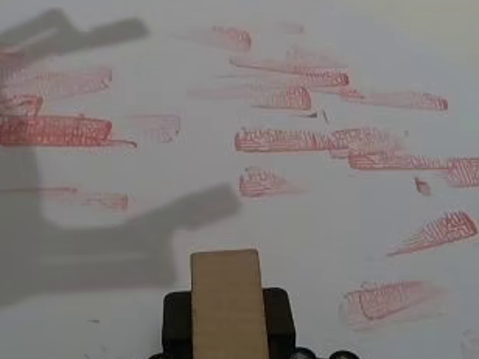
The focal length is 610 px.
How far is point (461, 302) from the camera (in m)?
0.20
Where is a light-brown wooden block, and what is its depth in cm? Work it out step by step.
Position in the image: (230, 341)
Endpoints: (193, 343), (266, 341)
Span in the image = sqrt((266 - 193)**2 + (343 - 341)**2) = 73 px
Actual span ~ 1.7 cm
Depth = focal length * actual span / span in the image = 610 * 1.7 / 73 = 14.2 cm
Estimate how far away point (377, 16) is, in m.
0.25
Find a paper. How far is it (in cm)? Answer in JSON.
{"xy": [25, 156], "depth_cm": 21.1}
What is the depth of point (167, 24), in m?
0.24
